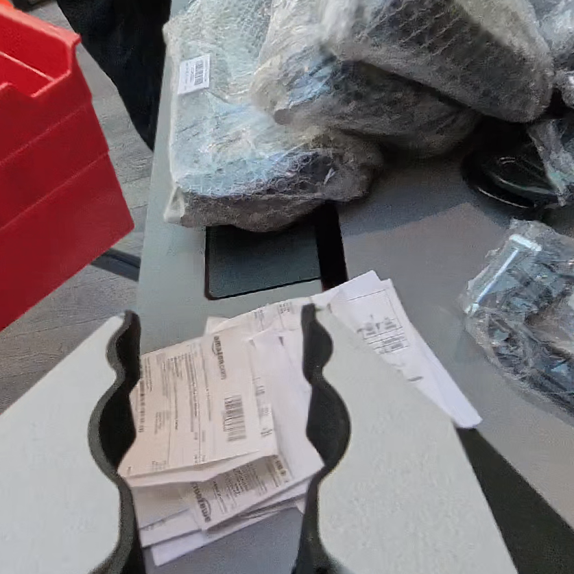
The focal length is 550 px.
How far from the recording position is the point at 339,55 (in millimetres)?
376

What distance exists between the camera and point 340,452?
3.61 inches

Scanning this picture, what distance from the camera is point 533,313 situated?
1.165 ft

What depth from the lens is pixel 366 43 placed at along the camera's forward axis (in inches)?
14.61

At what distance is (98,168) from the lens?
27.1 centimetres
